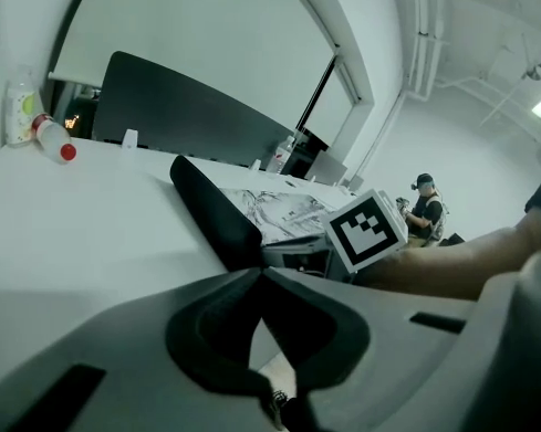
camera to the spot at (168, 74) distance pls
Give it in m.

Roughly 0.300 meters

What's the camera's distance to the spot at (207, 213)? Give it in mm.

Roughly 285 millimeters

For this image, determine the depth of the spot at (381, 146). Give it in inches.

Roughly 97.5 inches

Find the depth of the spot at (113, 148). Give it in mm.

Roughly 325 millimeters

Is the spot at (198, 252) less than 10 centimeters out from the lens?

No

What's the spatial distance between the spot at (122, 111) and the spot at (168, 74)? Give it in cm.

Roughly 16.0 centimeters

